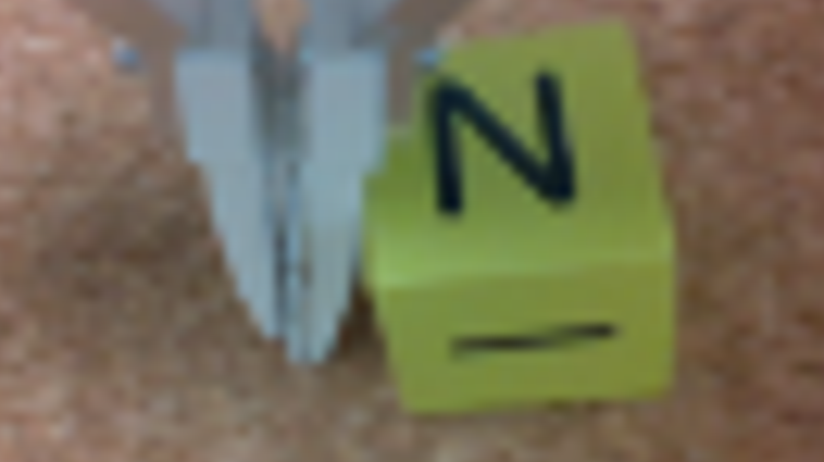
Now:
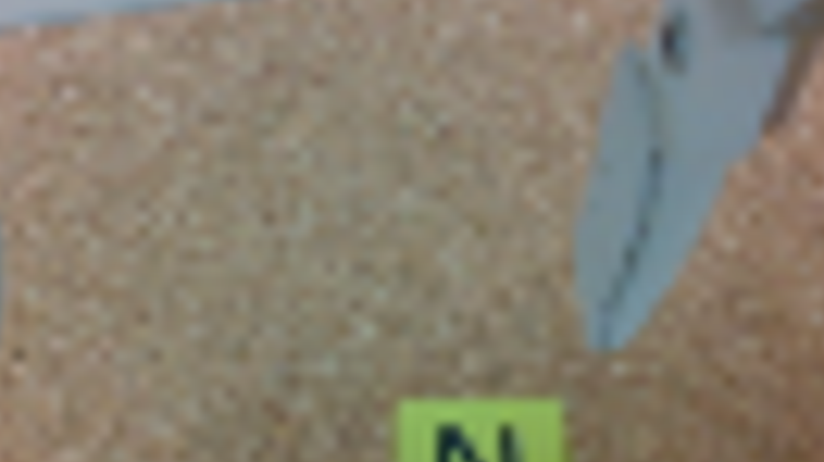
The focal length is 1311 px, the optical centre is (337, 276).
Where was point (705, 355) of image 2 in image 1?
out of view
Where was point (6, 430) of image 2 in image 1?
out of view
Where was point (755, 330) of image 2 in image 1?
out of view
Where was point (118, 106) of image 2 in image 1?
out of view
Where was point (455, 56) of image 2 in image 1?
out of view
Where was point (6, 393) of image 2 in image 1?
out of view
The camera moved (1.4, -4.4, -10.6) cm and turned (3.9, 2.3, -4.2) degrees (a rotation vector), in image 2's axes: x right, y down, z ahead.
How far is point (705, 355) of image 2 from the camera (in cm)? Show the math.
Same point in image 1: out of view, so can't triangulate
Estimated depth ~ 30.8 cm
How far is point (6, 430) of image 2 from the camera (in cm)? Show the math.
Same point in image 1: out of view, so can't triangulate
Estimated depth ~ 31.6 cm
